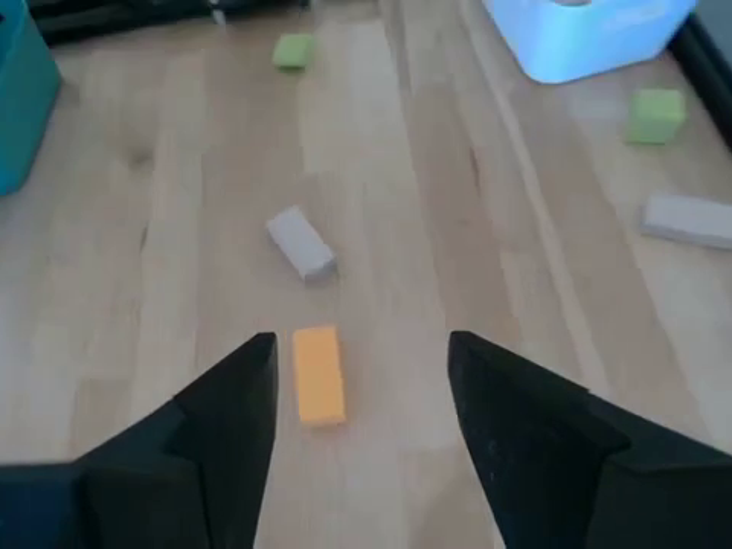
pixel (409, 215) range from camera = 403 mm.
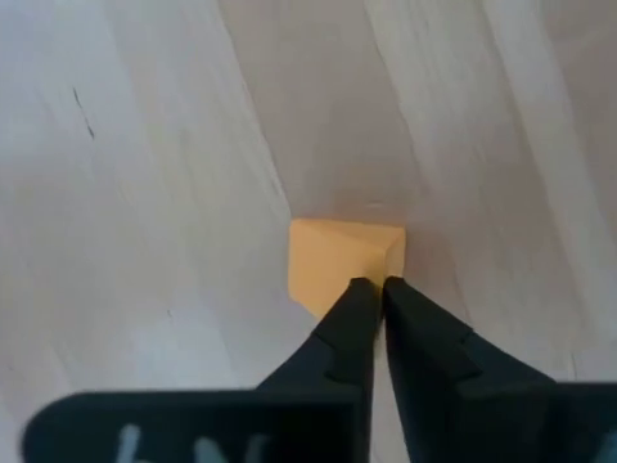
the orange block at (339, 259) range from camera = 121 mm.
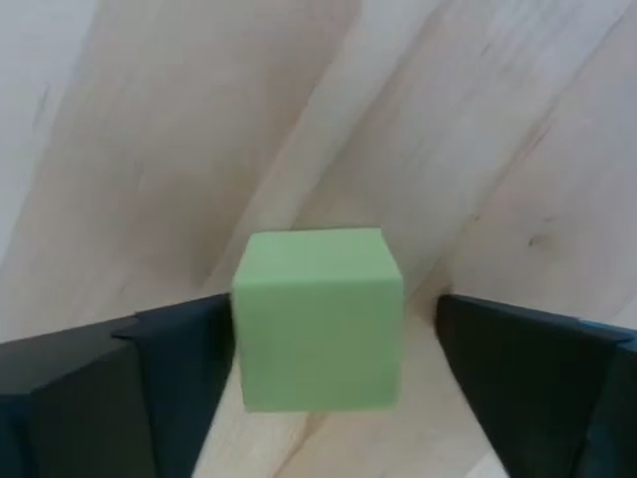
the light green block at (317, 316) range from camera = 77 mm.
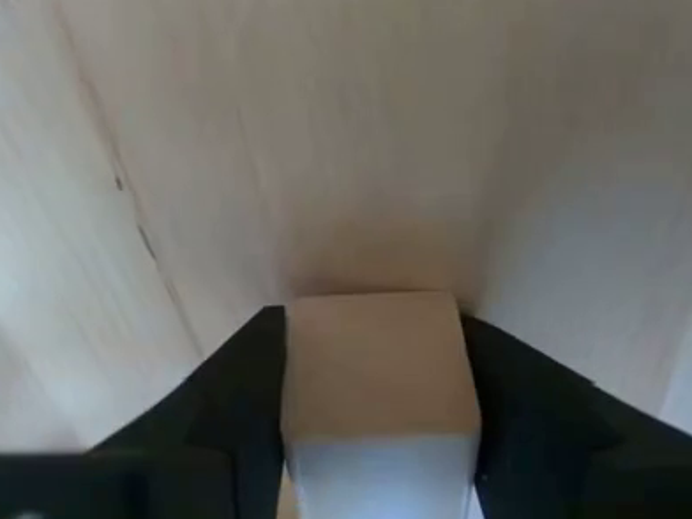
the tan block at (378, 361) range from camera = 85 mm.
